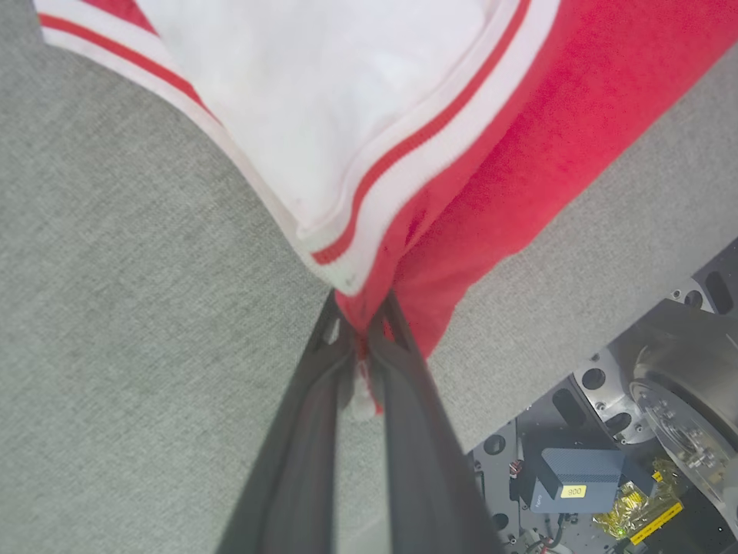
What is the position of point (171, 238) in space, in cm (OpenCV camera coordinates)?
(-7.2, -1.4, 13.9)

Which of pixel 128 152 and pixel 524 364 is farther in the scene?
pixel 524 364

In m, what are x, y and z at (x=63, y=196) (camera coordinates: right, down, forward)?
(-0.109, -0.029, 0.133)

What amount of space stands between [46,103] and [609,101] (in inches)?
8.14

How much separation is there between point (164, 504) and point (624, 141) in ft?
0.840

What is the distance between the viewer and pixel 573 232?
0.159 metres

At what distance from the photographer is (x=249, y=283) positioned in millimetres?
147

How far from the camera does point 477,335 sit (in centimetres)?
16.8

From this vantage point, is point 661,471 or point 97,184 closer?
point 97,184

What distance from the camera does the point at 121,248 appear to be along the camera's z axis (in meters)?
0.139

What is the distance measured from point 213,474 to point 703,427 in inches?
15.51

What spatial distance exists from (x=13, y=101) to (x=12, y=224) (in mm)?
43

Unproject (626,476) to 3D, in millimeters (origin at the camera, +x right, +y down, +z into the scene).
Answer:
(359, 279, 504)

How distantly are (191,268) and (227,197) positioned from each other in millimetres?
30

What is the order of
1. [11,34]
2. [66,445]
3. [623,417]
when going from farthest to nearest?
[623,417] → [66,445] → [11,34]

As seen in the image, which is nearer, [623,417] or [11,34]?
[11,34]

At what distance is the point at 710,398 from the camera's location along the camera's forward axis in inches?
11.80

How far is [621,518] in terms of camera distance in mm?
534

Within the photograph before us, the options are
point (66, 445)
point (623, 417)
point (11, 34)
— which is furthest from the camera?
point (623, 417)

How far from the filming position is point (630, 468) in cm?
50.1

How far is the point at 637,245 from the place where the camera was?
0.165 metres

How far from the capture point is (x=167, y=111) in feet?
0.422

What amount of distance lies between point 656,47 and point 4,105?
241 millimetres
